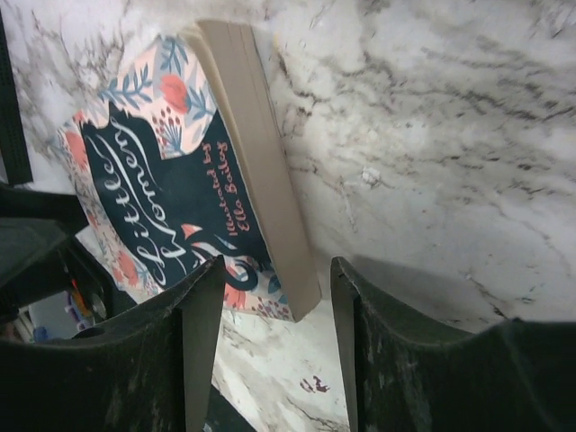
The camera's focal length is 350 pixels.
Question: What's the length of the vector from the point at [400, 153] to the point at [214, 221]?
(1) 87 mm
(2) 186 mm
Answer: 1

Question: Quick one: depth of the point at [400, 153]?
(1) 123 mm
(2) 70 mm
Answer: 1

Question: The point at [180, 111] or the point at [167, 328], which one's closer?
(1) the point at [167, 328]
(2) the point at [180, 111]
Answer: 1

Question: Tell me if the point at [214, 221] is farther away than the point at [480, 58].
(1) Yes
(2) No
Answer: 1

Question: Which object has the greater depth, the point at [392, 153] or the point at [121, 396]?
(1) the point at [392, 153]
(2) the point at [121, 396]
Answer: 1

